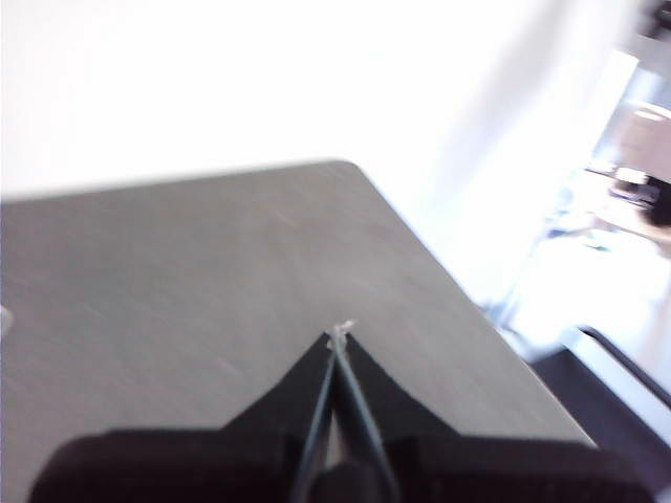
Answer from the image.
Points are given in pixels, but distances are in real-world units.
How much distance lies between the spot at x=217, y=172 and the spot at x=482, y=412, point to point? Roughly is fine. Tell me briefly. Just about 22 inches.
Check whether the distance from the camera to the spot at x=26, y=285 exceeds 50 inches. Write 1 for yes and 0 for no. 0
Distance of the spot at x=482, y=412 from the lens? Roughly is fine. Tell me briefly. About 20 inches from the camera.
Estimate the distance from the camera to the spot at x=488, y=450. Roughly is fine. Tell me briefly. Roughly 2 inches.
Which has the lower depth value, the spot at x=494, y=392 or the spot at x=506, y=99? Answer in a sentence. The spot at x=494, y=392 is closer to the camera.
